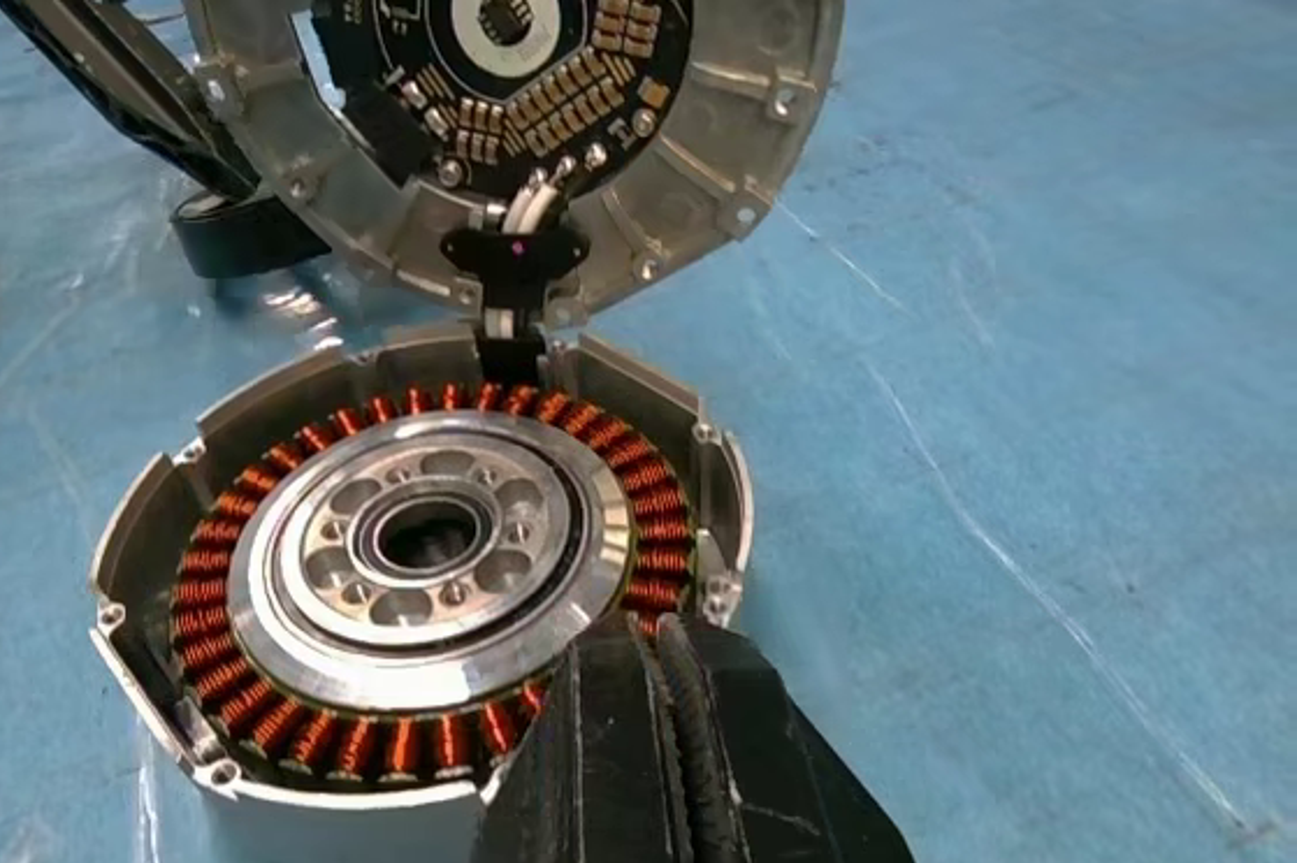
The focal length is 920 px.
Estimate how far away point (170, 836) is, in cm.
13.7
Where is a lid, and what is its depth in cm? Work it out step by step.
Position in the image: (639, 126)
Endpoints: (254, 162), (794, 162)
Apparent size = 794 - 254 = 540 px
True size ≈ 8.3 cm
Depth = focal length * true size / apparent size = 920 * 8.3 / 540 = 14.1 cm
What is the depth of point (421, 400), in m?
0.158
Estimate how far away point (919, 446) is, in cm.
17.9
